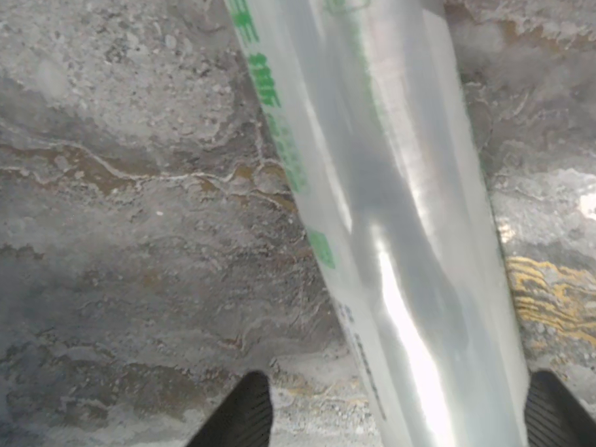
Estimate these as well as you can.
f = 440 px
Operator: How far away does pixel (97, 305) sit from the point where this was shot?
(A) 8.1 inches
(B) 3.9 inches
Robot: A
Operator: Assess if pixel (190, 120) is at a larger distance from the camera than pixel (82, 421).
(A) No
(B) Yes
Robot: A
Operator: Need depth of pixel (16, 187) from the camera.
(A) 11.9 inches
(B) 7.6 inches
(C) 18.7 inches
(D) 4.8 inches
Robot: B
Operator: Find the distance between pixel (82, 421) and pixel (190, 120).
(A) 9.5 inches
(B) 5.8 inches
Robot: B
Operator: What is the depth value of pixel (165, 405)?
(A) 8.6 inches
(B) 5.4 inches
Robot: A
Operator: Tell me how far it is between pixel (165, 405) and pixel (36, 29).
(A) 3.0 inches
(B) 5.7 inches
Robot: B
